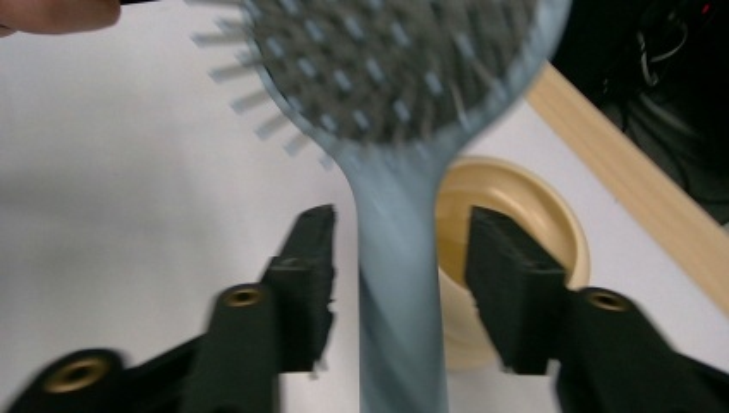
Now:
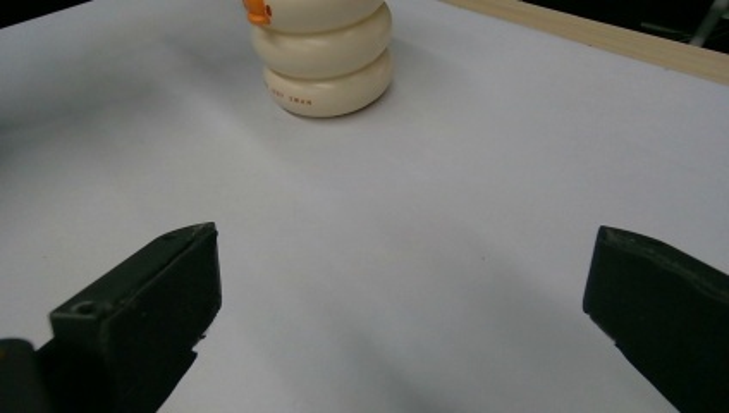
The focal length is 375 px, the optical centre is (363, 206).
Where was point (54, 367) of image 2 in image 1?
on the gripper
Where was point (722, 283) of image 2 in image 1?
on the gripper
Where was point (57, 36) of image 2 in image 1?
[153, 44]
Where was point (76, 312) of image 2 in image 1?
on the gripper
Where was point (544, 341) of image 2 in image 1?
out of view
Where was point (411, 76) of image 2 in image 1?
hidden
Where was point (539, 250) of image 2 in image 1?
out of view
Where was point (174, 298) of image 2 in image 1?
on the gripper
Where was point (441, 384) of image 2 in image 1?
out of view
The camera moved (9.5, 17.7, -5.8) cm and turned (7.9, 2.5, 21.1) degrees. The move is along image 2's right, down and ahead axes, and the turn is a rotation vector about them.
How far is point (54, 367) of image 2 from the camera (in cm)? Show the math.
Match in image 1: it moves with the camera, so can't triangulate
Depth by eye ≈ 5.4 cm
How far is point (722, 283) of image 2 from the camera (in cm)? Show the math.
Match in image 1: it moves with the camera, so can't triangulate
Depth by eye ≈ 6.4 cm
